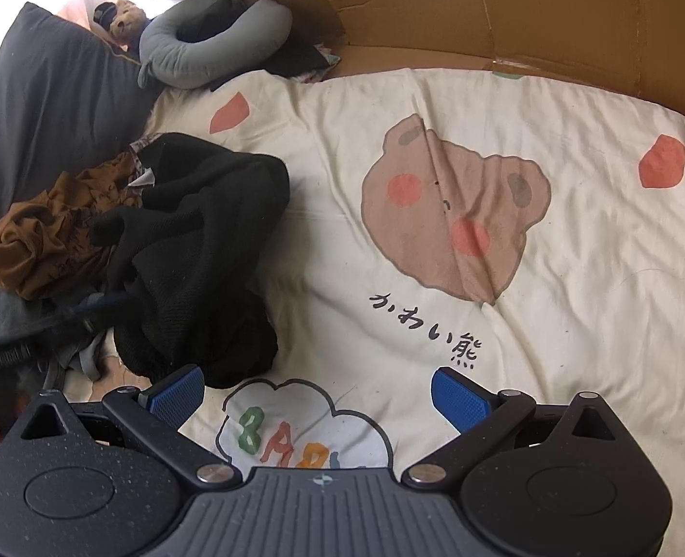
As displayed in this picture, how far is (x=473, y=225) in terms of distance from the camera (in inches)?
11.59

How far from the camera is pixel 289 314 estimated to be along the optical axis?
33.3cm

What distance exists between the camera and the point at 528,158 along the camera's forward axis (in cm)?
30.1

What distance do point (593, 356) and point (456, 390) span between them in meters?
0.171

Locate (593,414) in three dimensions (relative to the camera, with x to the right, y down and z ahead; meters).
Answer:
(0.068, 0.035, 0.075)

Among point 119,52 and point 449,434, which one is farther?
point 119,52

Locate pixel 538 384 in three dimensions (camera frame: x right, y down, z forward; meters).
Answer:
(0.134, 0.071, 0.215)

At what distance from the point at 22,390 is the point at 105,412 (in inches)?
23.59

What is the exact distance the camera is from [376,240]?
331mm

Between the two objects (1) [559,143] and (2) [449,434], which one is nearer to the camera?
(2) [449,434]

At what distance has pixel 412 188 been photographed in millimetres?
339

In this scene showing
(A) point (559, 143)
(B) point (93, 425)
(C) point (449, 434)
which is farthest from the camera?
(A) point (559, 143)

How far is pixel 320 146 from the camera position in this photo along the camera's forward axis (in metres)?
0.421

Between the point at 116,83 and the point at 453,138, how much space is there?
2.004ft

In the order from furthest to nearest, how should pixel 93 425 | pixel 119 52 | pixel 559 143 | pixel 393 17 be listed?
pixel 119 52 → pixel 393 17 → pixel 559 143 → pixel 93 425

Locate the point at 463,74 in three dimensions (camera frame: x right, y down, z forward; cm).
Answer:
(15.3, -25.5, 38.8)

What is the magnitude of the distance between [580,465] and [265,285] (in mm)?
331

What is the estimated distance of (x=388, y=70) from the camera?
49.6 centimetres

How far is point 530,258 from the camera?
26.1cm

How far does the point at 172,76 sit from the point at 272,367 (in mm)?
528

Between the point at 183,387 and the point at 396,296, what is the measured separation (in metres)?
0.217

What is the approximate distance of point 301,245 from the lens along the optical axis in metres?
0.366

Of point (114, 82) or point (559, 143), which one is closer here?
point (559, 143)
